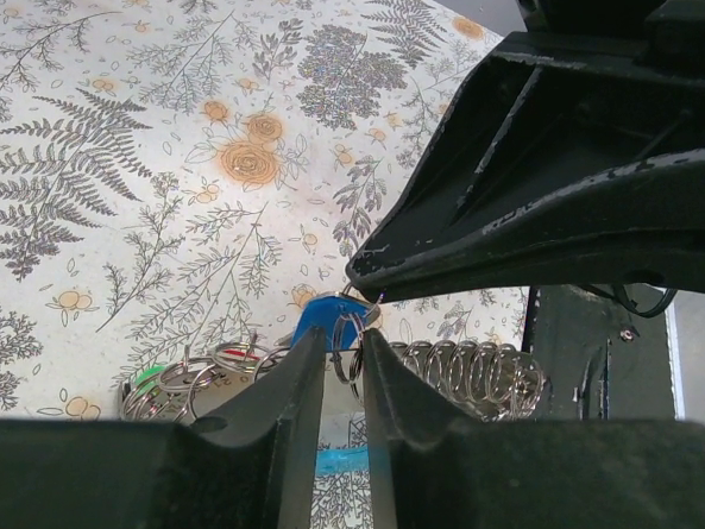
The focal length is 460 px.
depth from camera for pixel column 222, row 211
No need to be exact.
Maybe 12in.
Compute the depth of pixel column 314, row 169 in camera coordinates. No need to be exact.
It's about 14in away.
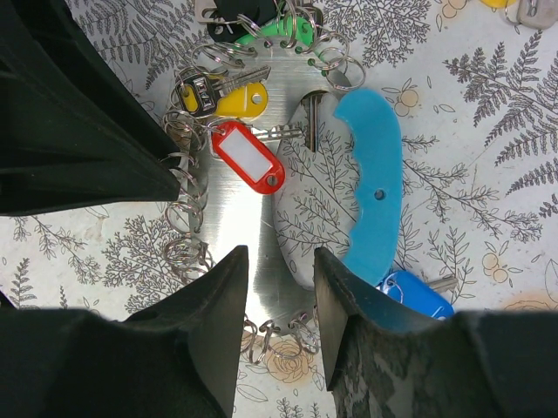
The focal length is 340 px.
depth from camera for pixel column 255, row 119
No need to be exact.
Maybe 8in.
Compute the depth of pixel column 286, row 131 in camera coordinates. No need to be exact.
It's about 8in away.
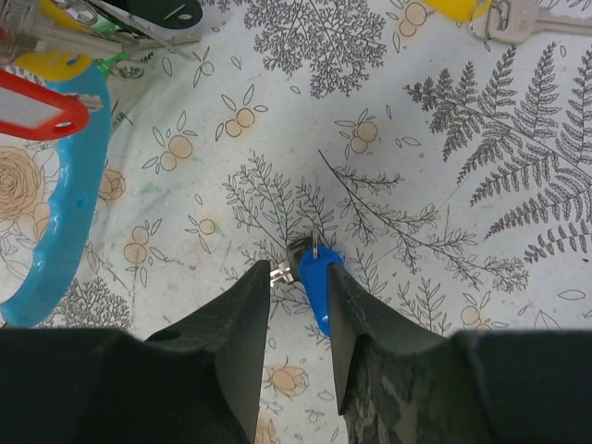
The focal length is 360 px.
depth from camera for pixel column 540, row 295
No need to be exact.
Maybe 7in.
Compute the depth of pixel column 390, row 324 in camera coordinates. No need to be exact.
It's about 3in away.
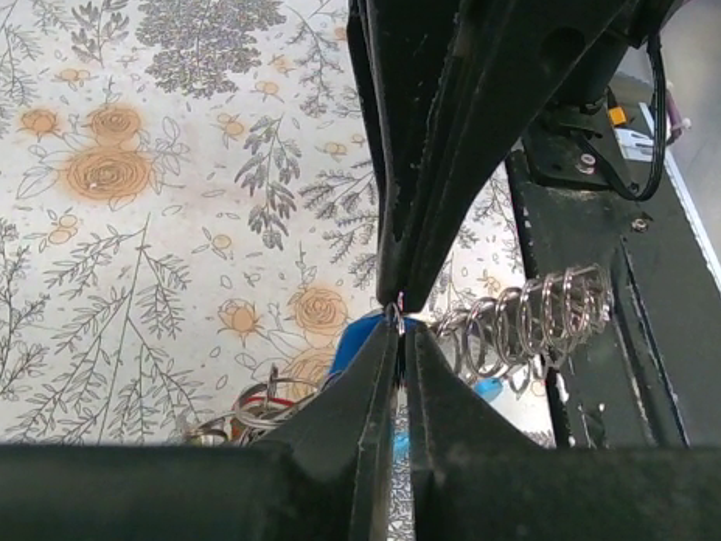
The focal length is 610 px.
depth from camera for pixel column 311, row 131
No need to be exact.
Maybe 15in.
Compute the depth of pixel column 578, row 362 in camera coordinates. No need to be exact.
It's about 12in away.
